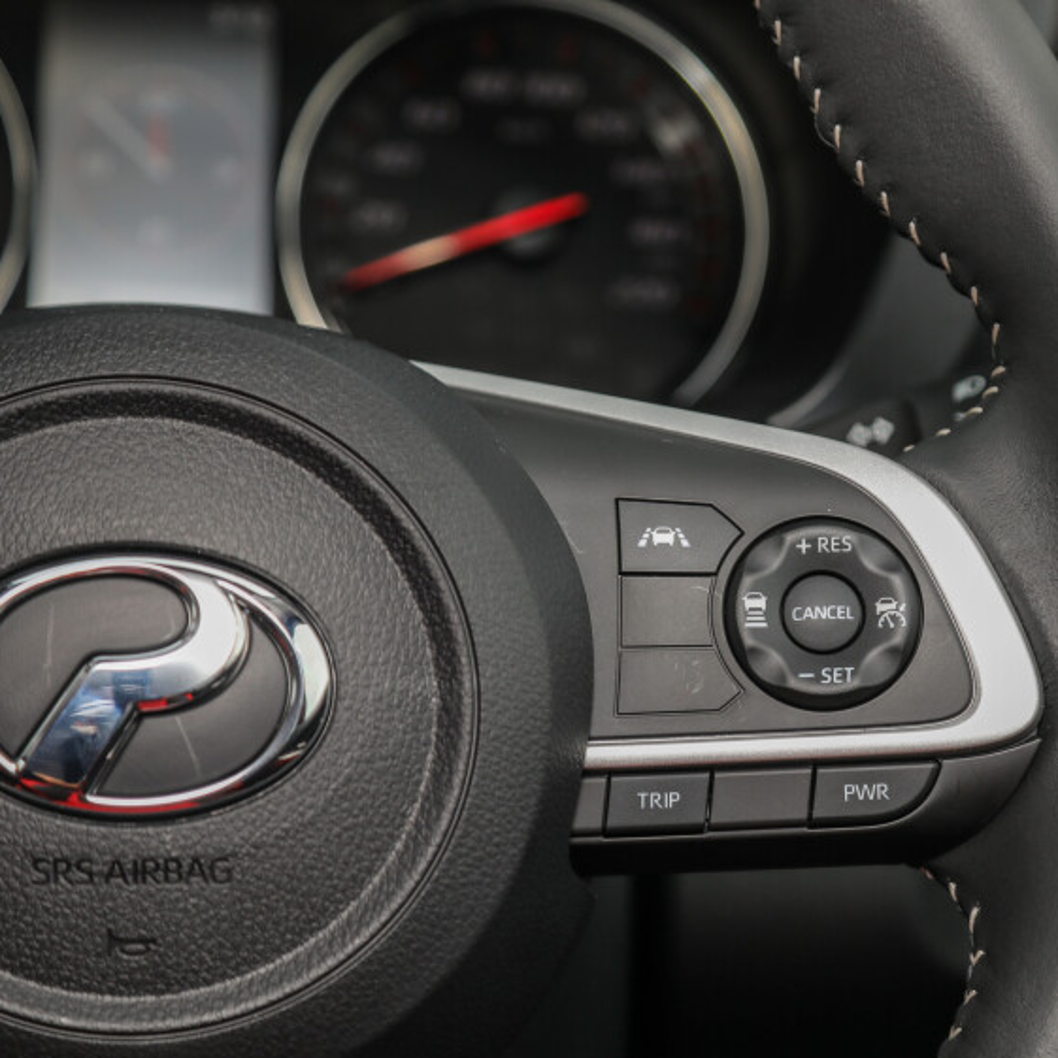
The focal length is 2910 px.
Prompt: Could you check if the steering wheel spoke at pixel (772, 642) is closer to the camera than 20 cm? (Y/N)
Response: N.

